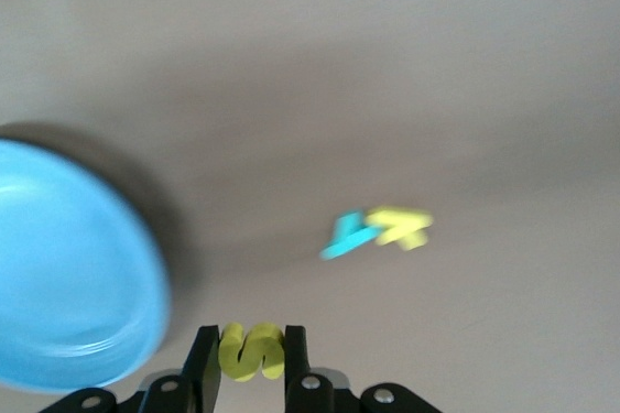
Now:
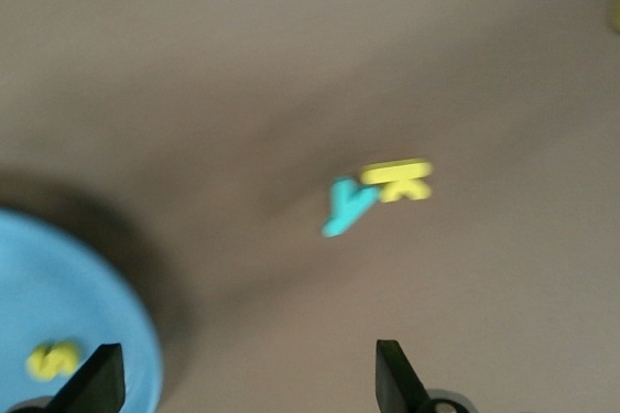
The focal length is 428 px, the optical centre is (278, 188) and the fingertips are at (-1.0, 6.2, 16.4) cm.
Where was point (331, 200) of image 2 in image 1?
[335, 230]
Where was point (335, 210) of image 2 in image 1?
[335, 239]
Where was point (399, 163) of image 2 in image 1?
[406, 210]
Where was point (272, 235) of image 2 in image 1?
[278, 245]
